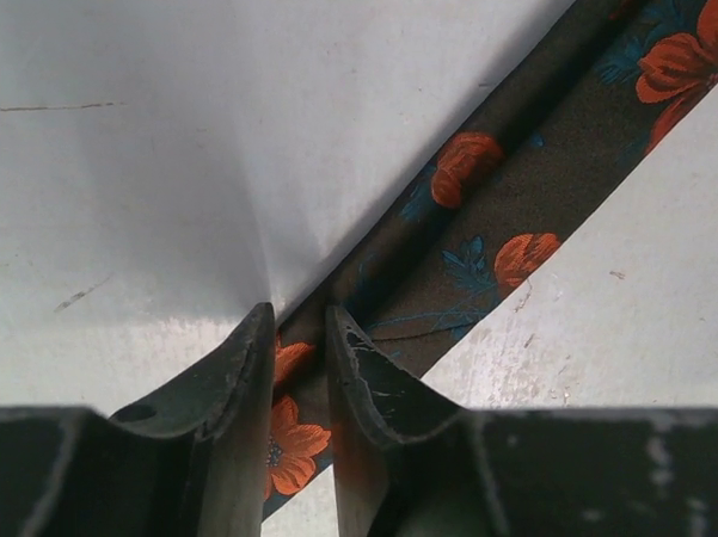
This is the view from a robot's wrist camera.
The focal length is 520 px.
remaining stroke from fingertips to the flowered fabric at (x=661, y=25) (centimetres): 4.2
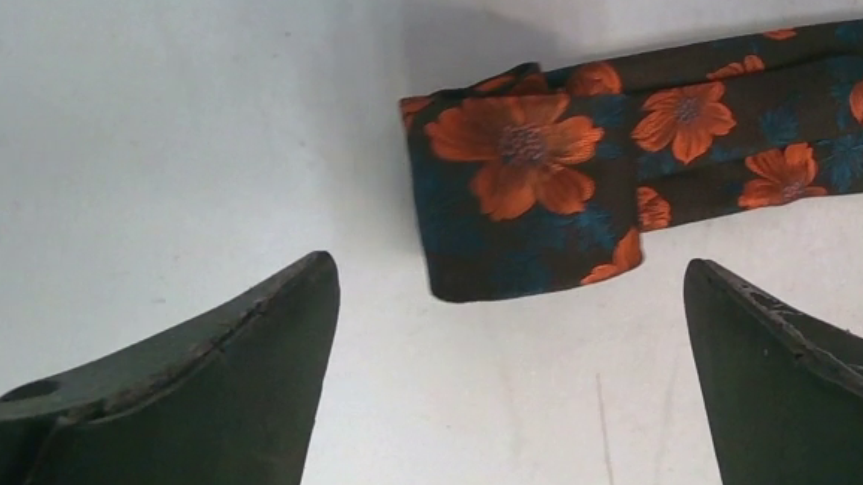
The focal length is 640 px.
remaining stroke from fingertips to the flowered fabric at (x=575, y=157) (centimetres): 5.3
